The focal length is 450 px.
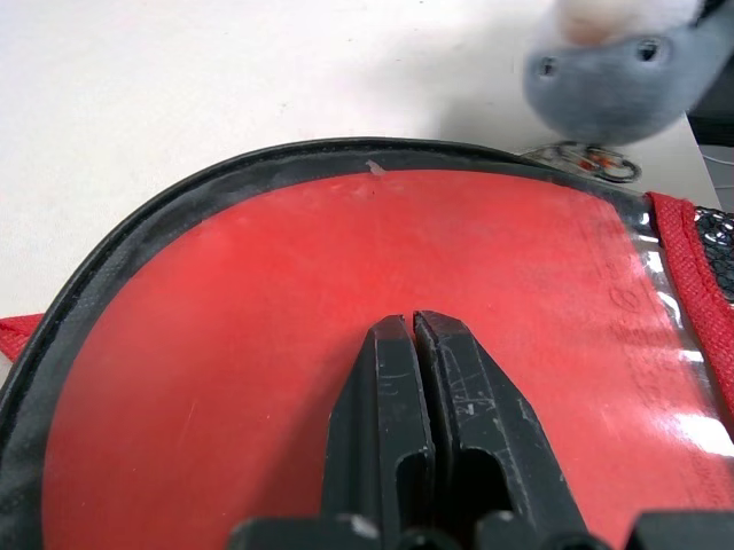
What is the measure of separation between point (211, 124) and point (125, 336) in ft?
0.41

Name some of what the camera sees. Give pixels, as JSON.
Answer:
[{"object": "metal ring", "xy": [585, 159]}]

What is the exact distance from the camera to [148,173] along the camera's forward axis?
17.6cm

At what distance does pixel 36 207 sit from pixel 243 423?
12.9 centimetres

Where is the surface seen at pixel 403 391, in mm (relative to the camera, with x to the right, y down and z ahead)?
(5, 17, 69)

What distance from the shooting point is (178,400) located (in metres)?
0.10

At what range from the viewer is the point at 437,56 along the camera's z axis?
25.0cm

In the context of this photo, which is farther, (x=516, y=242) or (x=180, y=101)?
(x=180, y=101)

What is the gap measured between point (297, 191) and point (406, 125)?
0.09 meters

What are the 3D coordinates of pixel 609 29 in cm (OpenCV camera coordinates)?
(7.1, -7.3, 13.1)

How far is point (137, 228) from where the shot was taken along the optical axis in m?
0.12

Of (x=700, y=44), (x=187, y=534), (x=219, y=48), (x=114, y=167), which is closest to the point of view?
(x=187, y=534)

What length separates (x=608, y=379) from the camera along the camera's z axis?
0.10 m

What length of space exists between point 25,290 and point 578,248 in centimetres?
16.6

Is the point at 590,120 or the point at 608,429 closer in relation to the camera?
the point at 608,429

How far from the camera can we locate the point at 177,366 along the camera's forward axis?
102 mm

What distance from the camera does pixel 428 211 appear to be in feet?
0.44

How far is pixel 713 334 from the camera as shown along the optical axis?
0.11 meters
